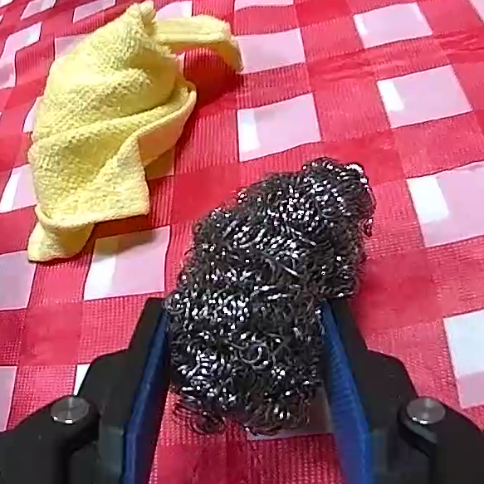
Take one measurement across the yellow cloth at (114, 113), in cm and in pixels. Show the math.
Actual size ~ 12.0 cm
Edge pixels: (28, 246), (177, 18)
Apparent size = sqrt((177 - 28)**2 + (246 - 18)**2) = 272 px
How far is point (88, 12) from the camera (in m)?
0.341
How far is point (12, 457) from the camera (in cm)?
6.4
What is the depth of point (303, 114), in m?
0.213
